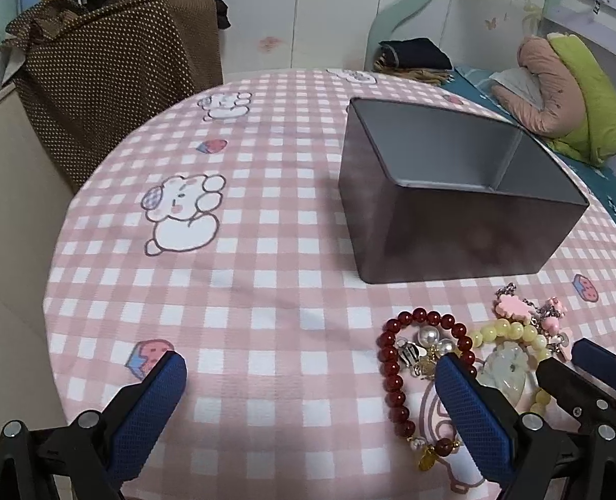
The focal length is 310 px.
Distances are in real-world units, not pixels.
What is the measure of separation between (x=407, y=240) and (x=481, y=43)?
1.91 m

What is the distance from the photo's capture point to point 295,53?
129.3 cm

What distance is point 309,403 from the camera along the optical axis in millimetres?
126

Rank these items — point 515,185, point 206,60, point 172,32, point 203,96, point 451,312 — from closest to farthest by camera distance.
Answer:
point 451,312 < point 515,185 < point 203,96 < point 172,32 < point 206,60

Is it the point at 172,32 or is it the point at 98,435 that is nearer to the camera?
the point at 98,435

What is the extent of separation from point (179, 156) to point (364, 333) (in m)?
0.21

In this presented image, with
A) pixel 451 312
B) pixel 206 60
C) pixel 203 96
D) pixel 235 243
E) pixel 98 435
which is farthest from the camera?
pixel 206 60

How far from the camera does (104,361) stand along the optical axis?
5.06 inches

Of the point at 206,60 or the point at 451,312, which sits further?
the point at 206,60

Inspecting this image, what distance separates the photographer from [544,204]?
129 mm

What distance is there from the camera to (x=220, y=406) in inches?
4.79

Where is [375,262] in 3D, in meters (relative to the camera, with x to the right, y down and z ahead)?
(0.034, 0.006, 0.157)

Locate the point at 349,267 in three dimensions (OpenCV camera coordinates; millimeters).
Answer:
(23, 10, 177)

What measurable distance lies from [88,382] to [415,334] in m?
0.17

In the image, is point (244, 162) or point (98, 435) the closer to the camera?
point (98, 435)

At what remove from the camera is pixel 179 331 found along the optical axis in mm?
144

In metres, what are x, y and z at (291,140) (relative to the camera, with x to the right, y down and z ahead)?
(-0.015, -0.098, 0.267)

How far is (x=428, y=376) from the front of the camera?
0.14 meters

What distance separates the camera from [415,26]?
4.011 feet

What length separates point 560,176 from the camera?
15.6 cm

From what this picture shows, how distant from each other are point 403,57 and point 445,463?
144.9cm

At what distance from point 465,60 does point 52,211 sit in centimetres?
204.8

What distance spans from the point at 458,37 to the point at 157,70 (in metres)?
1.56
